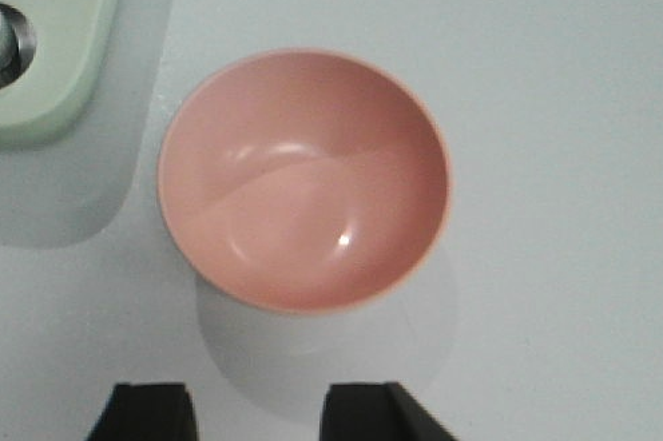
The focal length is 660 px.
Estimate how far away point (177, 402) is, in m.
0.10
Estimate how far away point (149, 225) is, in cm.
35.6
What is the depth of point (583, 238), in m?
0.36
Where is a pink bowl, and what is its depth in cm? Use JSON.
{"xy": [305, 165], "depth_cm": 34.2}
